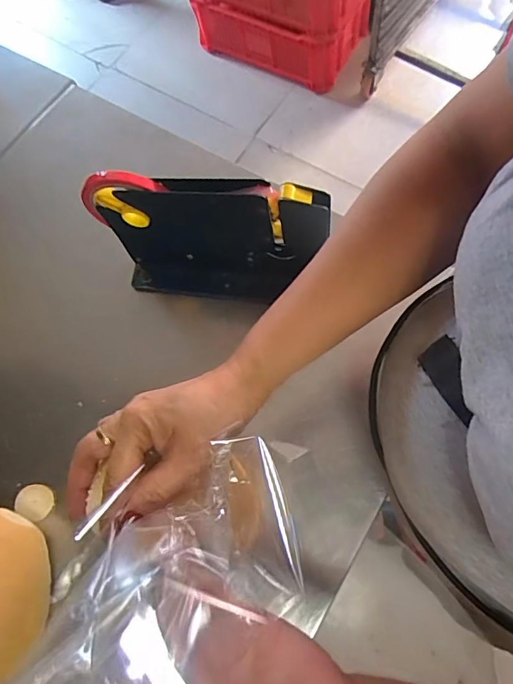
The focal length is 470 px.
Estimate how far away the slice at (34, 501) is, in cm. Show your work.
Opposite edges: (13, 503), (55, 503)
True size ≈ 4.1 cm
Size in pixels = 55 - 13 = 42 px
Distance from the camera = focal length · true size / size in pixels = 470 · 4.1 / 42 = 45.9 cm
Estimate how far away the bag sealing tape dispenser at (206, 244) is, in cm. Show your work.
Opposite edges: (83, 204), (331, 220)
True size ≈ 24.4 cm
Size in pixels = √((331 - 83)² + (220 - 204)²) = 249 px
Distance from the camera = focal length · true size / size in pixels = 470 · 24.4 / 249 = 46.1 cm
